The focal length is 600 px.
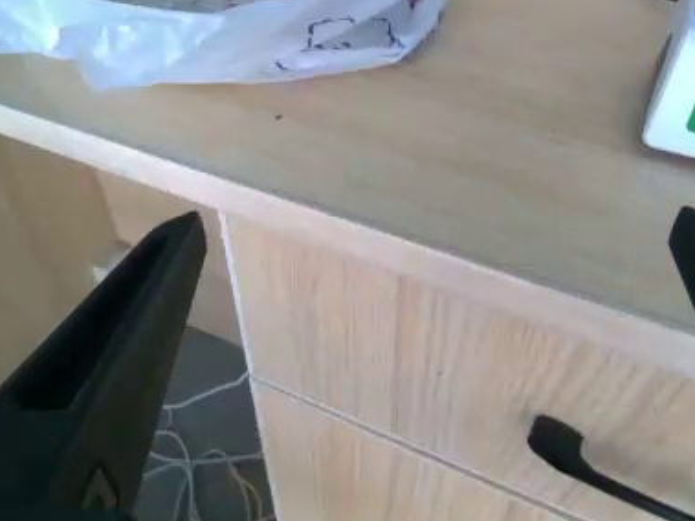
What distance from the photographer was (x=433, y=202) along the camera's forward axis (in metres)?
0.240

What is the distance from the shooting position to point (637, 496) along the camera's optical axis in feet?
0.768

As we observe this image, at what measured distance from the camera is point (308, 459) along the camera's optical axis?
0.376 meters

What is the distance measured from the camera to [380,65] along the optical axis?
0.321 m

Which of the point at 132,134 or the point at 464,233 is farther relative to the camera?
the point at 132,134

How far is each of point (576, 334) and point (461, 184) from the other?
8.0 cm

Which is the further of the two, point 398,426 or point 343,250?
point 398,426

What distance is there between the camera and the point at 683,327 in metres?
0.192

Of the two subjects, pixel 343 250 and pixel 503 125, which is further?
pixel 503 125

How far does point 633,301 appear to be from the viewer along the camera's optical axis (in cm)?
20.1

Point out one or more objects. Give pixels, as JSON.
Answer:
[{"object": "bag", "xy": [182, 13]}]

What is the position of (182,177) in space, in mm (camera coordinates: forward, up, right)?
(258, 35, -69)

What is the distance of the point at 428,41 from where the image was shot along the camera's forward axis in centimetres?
34.4

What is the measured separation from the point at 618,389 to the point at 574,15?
0.261 meters

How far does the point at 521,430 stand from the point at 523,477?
42 millimetres

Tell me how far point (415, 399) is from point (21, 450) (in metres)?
0.222

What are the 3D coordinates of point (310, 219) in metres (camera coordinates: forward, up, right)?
(0.234, 0.016, -0.014)

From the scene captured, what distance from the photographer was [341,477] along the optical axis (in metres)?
0.371
